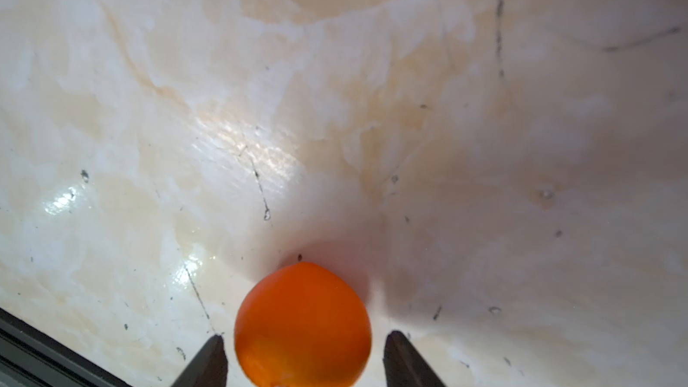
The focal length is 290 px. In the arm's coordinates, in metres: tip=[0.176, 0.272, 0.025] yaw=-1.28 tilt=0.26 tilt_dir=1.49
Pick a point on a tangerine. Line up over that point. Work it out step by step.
Tangerine: at (303, 328)
Where the gripper would land: (308, 353)
Gap right in the image: about 0.000 m
Gap up in the image: about 0.017 m
Image right, in the arm's axes = (cos(yaw), sin(yaw)) = (cos(-1.28), sin(-1.28)) = (0.287, -0.958)
Image up, in the arm's axes = (-sin(yaw), cos(yaw)) = (0.958, 0.287)
Move = gap right * image right + gap up * image up = 0.000 * (0.287, -0.958) + 0.017 * (0.958, 0.287) = (0.016, 0.005) m
New position = tip + move = (0.176, 0.272) + (0.016, 0.005) = (0.192, 0.277) m
Length of the move = sqrt(0.016^2 + 0.005^2) = 0.017 m
Lined up already (within 0.02 m)? 0.017 < 0.02, so yes
